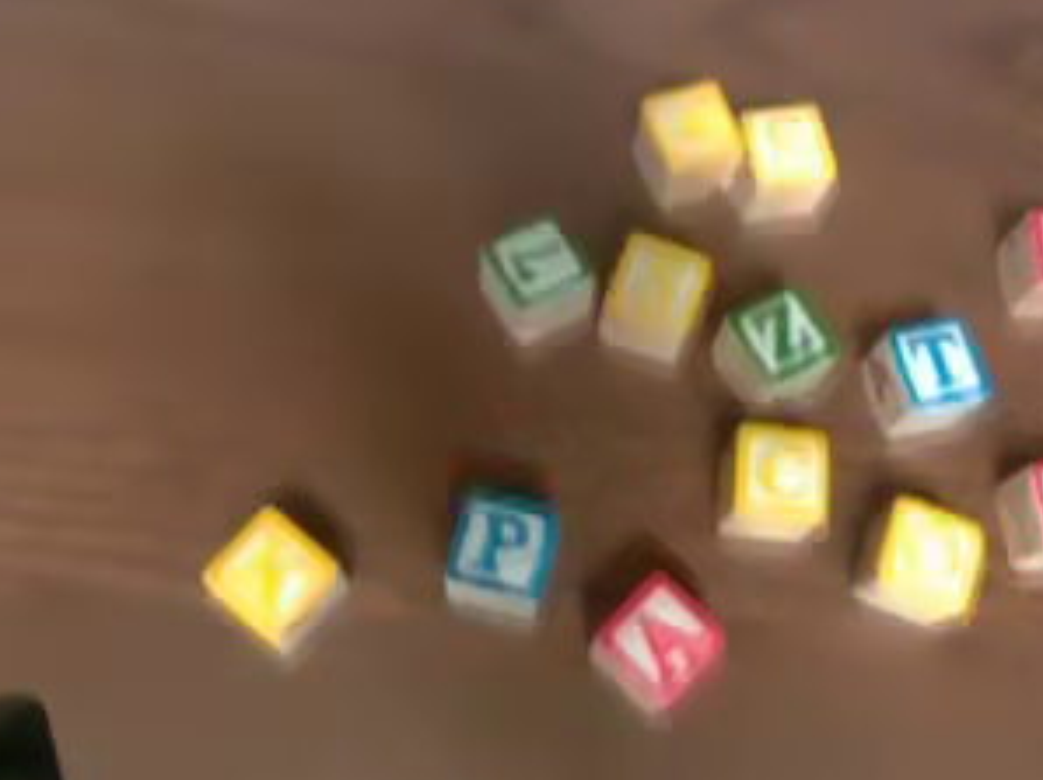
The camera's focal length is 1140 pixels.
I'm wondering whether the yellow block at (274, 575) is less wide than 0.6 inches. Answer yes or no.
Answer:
no
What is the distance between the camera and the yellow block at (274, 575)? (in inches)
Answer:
13.5 inches
